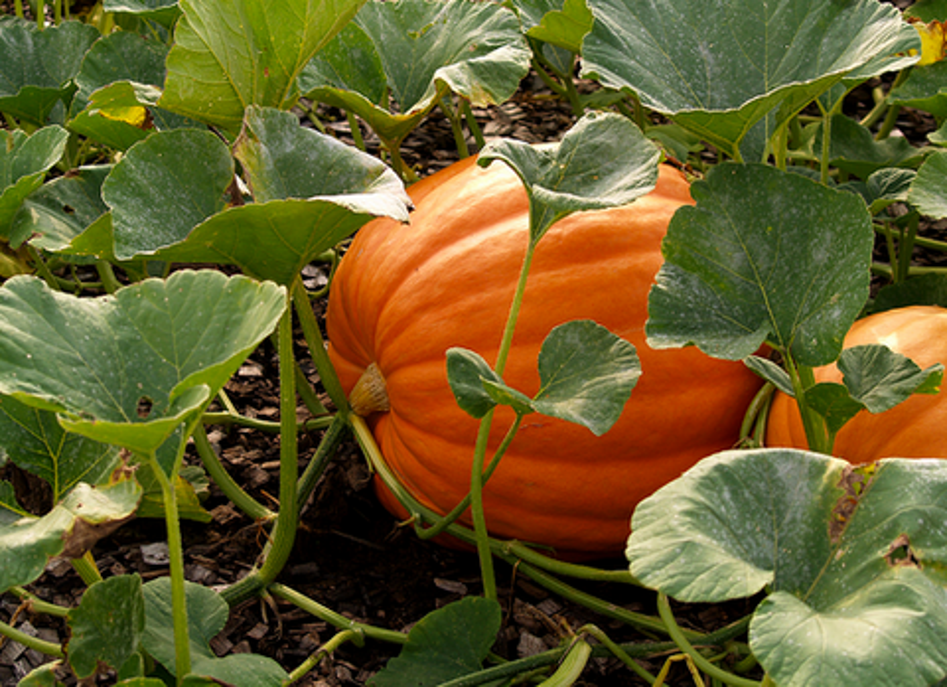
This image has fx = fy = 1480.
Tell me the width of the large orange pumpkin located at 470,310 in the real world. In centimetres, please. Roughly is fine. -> approximately 49 centimetres
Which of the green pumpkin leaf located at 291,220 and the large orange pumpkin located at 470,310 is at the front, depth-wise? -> the green pumpkin leaf
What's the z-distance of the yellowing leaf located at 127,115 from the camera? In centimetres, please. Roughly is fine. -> approximately 185 centimetres
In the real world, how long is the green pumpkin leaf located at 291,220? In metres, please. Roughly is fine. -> approximately 0.29 metres
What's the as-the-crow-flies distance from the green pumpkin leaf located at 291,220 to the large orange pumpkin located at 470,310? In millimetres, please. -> approximately 301 millimetres
